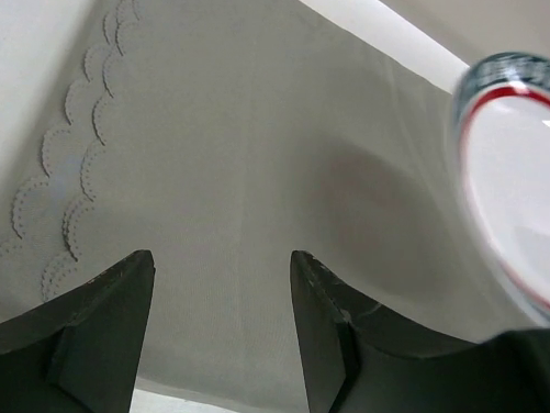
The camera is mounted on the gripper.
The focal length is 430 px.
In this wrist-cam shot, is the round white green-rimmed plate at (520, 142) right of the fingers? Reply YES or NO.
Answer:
YES
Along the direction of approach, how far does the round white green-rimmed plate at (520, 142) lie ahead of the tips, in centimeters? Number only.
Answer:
14.1
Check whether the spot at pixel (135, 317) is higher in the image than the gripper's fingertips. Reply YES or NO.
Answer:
NO
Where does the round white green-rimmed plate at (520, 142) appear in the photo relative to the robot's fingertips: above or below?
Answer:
above
